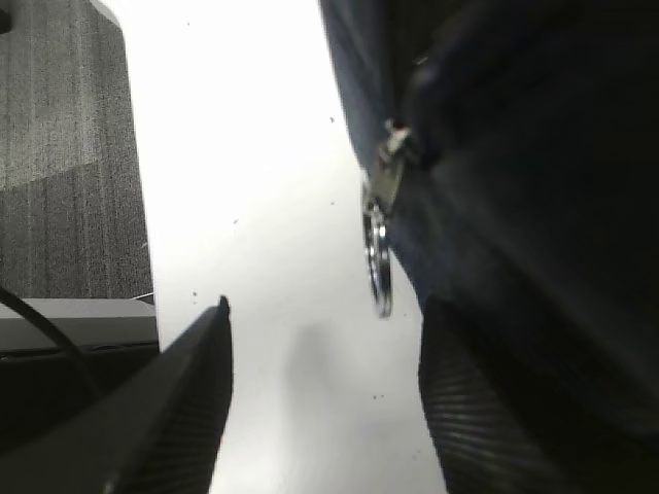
- Give the depth of point (357,366) relative to the camera.
- About 6.5in.
- Give the depth of point (257,157) relative to the camera.
- About 8.0in.
- Give the depth of point (246,191) relative to the camera.
- About 7.8in.
- Give the depth of point (345,142) relative to the camera.
- About 7.9in.
